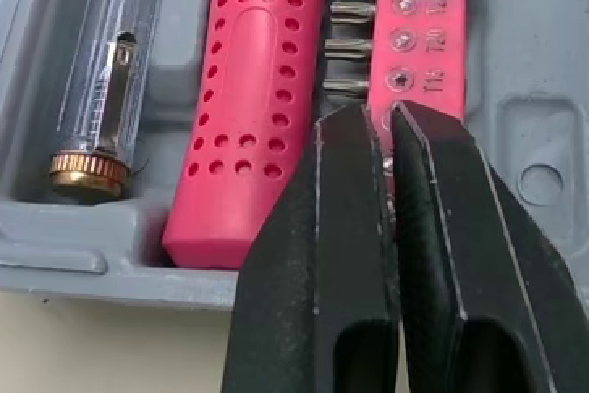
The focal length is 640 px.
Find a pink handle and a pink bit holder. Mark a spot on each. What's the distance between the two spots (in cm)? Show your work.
Pink handle: pixel (253, 47), depth ≈ 10.5 cm
Pink bit holder: pixel (427, 55), depth ≈ 10.4 cm
Offset across the image ≈ 2.9 cm
Depth offset = 10.5 − 10.4 = 0.1 cm
Straight-line distance = √(offset across the image² + depth offset²) = √(2.9² + 0.1²) = 2.9 cm
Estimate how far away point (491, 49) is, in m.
0.114
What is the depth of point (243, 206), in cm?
9.4
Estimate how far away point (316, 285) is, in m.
0.061
